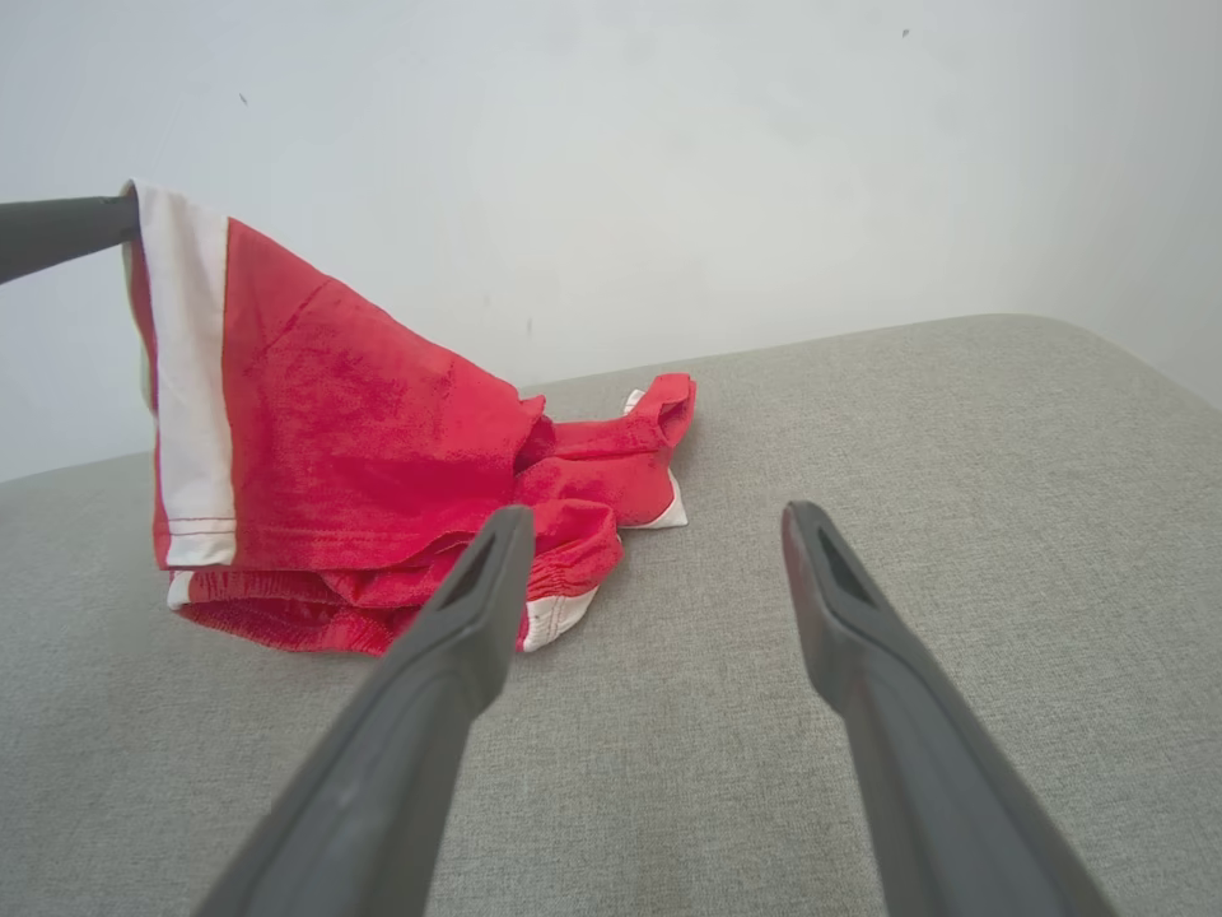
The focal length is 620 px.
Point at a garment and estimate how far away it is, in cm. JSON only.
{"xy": [348, 443], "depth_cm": 24.8}
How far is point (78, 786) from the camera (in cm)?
25.4
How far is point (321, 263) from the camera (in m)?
0.605
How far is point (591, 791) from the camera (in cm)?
22.7
